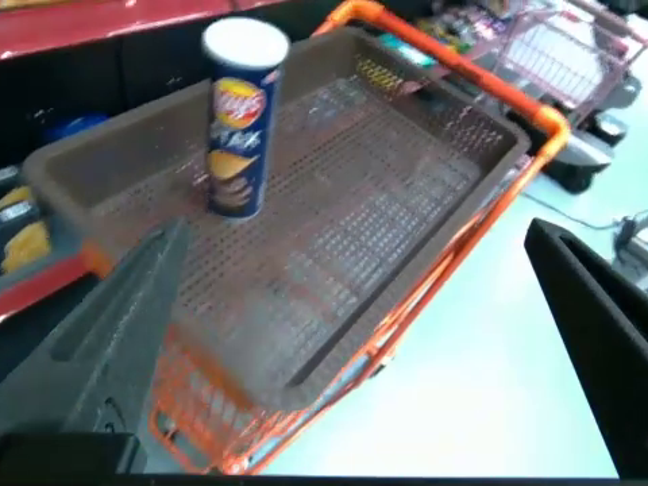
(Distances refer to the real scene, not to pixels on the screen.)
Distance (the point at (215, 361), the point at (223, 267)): 141 millimeters
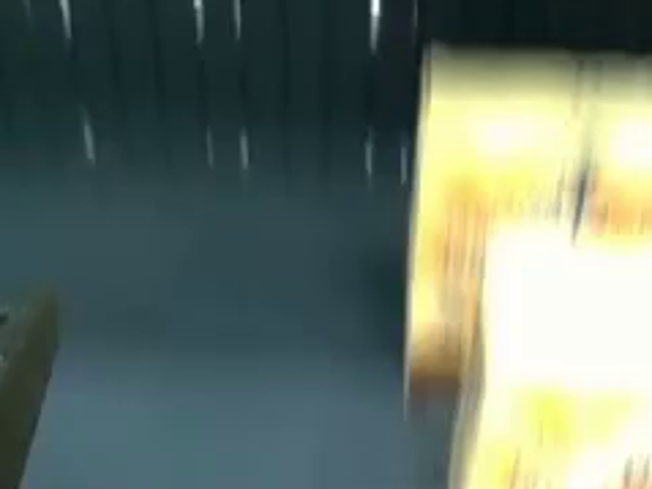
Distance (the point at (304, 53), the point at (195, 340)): 182 millimeters
